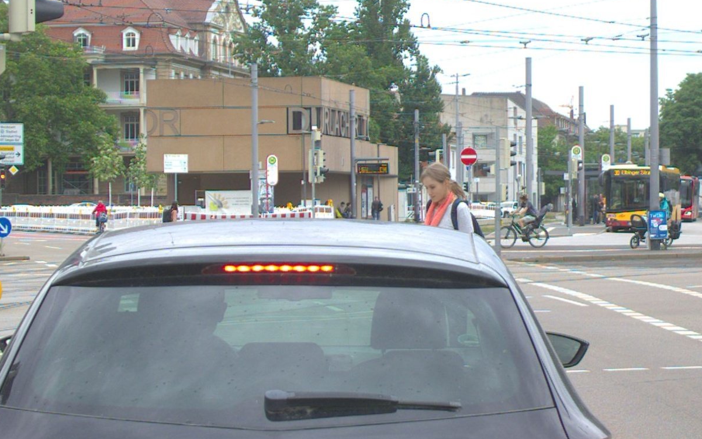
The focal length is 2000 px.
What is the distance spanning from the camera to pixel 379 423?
4.33 m

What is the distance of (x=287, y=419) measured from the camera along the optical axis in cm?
428

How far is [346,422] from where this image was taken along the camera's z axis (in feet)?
14.1

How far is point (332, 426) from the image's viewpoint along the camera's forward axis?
4264 mm

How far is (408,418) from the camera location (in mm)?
4375

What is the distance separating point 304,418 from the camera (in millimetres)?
4246
